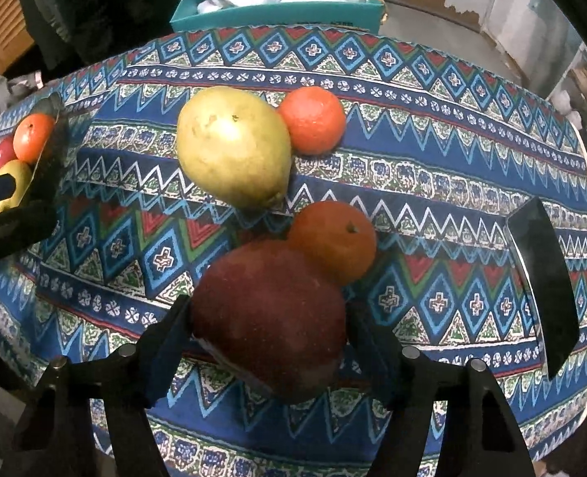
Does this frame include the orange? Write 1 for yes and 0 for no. 1
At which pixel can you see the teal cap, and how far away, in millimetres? no teal cap in view
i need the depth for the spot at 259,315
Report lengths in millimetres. 81
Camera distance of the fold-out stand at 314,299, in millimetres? not found
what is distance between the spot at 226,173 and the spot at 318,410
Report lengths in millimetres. 138
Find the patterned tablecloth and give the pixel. 444,143
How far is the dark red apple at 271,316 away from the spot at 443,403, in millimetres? 136
